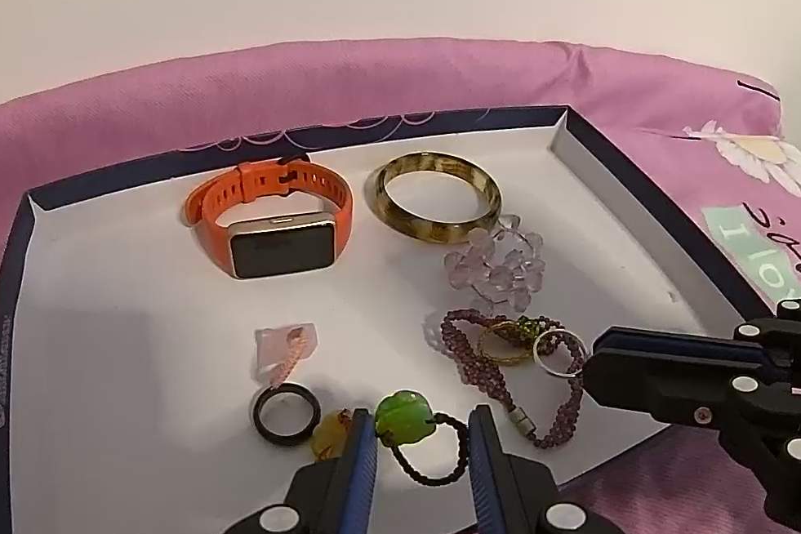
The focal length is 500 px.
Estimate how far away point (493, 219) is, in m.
0.23
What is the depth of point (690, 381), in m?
0.12
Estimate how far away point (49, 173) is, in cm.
22.7
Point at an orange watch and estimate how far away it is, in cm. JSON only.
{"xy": [275, 246], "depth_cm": 18.7}
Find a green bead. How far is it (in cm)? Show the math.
Position in the image: (402, 419)
Opposite edges: (393, 395), (412, 443)
Apparent span = √((412 - 393)² + (443 - 395)²) = 52 px
Real span ≈ 1.3 cm
Distance from the camera = focal length × real span / apparent span = 500 × 1.3 / 52 = 12.5 cm
